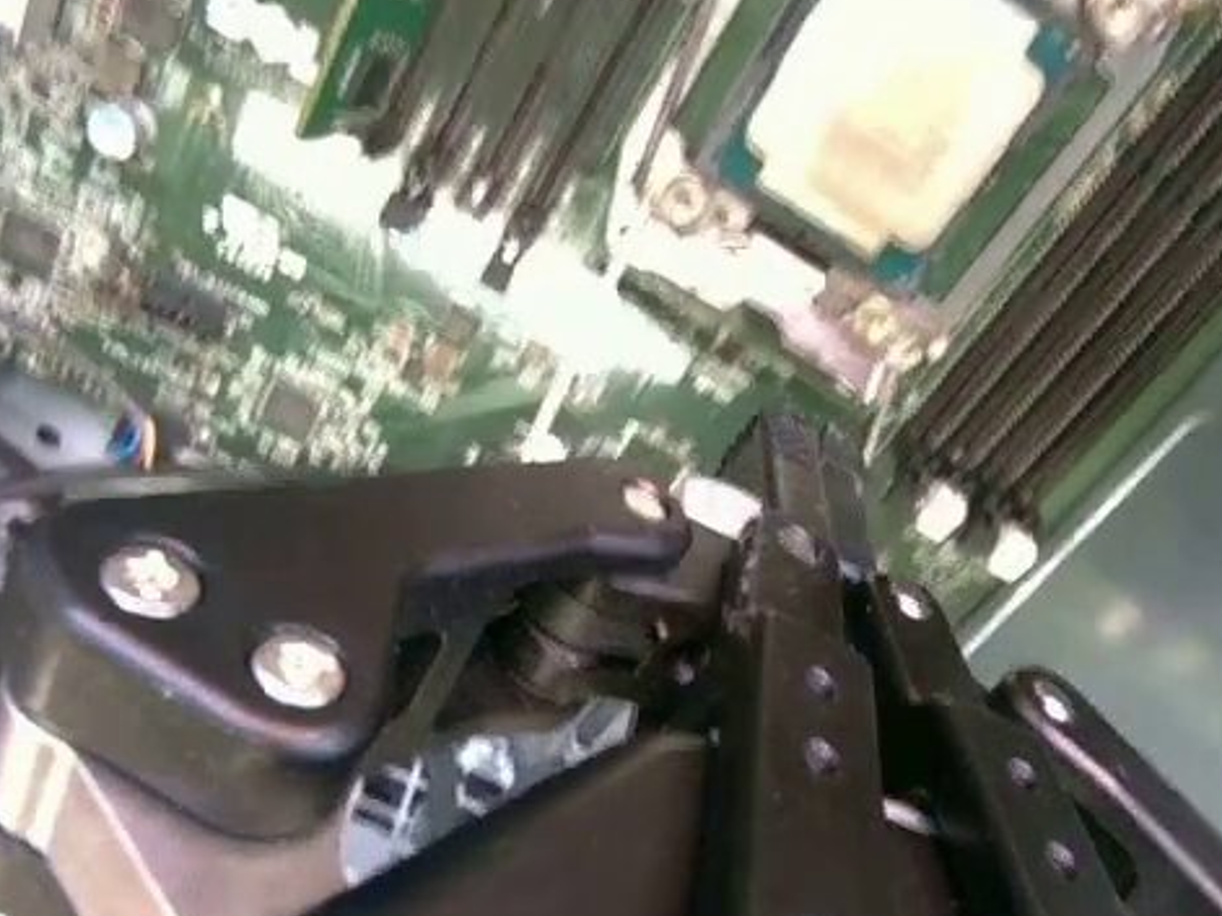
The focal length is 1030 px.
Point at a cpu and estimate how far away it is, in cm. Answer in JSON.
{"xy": [891, 86], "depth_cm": 18.3}
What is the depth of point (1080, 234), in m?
0.204
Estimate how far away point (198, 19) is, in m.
0.184
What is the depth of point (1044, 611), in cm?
23.7
